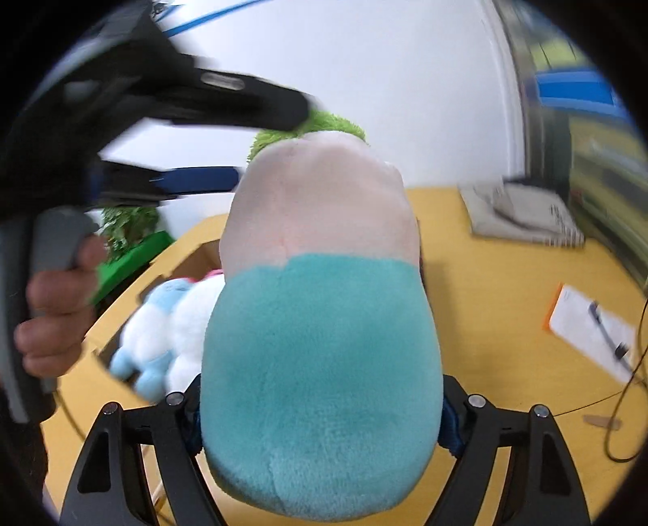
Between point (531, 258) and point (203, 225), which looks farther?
point (203, 225)

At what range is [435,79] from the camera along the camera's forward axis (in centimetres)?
54.7

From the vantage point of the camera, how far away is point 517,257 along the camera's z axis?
0.377 meters

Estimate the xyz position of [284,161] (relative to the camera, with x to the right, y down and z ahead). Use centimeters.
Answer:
(-1.5, -4.4, 8.5)

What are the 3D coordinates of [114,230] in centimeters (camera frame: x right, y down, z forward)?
(-110.2, -24.8, 93.7)

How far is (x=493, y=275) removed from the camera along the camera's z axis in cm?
35.5

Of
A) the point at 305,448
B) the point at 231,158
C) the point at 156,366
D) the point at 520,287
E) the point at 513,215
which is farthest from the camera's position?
the point at 231,158

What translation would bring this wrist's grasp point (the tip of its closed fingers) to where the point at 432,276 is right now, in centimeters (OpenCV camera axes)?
(18.1, -3.9, 26.5)

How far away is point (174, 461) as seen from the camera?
4.6 centimetres

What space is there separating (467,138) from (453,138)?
0.050m

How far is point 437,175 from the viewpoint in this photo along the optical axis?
74.9 centimetres

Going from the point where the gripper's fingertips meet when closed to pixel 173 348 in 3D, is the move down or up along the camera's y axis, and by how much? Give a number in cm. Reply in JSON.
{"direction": "down", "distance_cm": 5.9}

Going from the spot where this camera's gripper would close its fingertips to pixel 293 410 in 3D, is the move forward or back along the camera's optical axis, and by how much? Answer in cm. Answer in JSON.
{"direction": "back", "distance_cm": 7.0}

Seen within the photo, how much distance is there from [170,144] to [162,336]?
105.3 cm

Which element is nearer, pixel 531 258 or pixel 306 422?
pixel 306 422

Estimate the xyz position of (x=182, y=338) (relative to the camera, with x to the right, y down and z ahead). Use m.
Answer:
(-0.136, 0.058, 0.207)

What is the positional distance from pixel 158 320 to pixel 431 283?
416 millimetres

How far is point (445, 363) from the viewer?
25.6cm

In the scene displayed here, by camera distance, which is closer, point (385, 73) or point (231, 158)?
point (385, 73)

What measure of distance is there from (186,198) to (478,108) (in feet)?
4.238

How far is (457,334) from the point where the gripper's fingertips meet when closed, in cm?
23.4

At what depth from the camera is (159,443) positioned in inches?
2.00

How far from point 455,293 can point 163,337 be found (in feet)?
1.412

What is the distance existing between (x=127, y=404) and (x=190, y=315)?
0.856ft

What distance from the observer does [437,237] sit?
497mm

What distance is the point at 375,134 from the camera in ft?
2.365

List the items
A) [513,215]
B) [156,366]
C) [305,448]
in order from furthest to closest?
1. [513,215]
2. [156,366]
3. [305,448]
